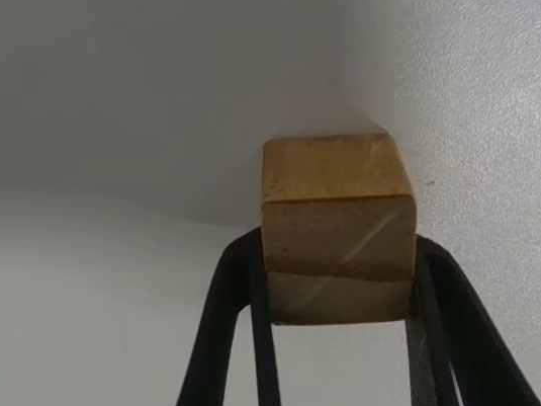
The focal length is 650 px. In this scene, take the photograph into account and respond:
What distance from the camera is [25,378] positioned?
6.49 inches

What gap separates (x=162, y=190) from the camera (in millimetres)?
137

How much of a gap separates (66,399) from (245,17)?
0.109 meters

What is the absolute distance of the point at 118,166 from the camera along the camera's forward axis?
0.442 ft

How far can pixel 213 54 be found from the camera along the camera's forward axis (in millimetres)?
123

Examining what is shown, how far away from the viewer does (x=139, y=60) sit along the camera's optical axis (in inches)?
4.90

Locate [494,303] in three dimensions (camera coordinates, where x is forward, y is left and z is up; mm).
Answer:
(148, -52, -23)

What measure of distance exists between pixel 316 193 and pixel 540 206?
6.0 cm

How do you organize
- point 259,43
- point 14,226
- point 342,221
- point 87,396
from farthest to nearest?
point 87,396, point 14,226, point 259,43, point 342,221

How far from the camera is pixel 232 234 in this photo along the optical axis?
142 mm

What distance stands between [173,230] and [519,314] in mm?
82

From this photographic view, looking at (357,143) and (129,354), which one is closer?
(357,143)

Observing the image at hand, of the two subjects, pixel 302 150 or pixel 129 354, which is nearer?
pixel 302 150

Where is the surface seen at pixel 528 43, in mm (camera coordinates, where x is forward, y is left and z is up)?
(120, -47, 29)

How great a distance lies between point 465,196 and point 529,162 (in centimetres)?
1.4

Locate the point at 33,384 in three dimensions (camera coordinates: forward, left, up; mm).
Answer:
(166, 61, -47)

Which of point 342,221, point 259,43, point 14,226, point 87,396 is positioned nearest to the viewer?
point 342,221

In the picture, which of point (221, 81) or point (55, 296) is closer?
point (221, 81)

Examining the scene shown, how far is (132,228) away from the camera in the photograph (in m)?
0.142

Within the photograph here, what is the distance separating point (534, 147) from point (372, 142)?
0.109 ft

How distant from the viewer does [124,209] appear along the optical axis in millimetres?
140

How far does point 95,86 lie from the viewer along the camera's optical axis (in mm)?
127
